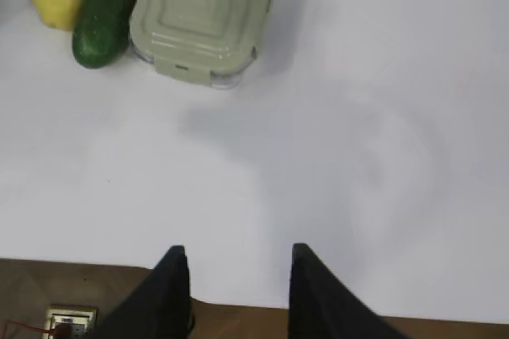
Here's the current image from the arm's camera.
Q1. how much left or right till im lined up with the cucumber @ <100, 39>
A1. Left 11.0 cm

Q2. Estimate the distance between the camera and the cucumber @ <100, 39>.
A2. 35.1 cm

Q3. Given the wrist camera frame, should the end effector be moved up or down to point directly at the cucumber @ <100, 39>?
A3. Up

